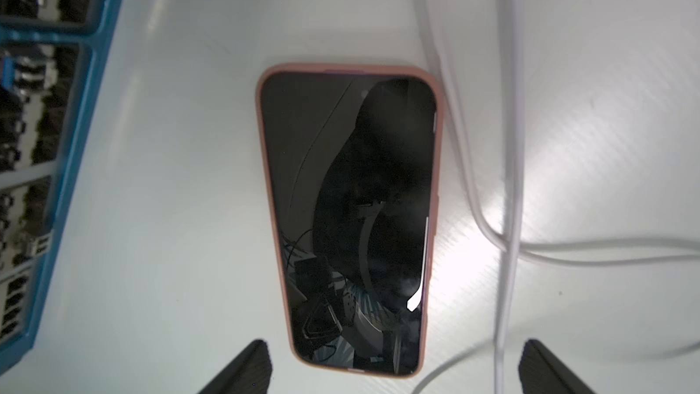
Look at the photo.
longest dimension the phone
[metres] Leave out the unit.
0.153

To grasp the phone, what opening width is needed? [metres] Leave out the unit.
0.078

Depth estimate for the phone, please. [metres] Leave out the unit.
0.138

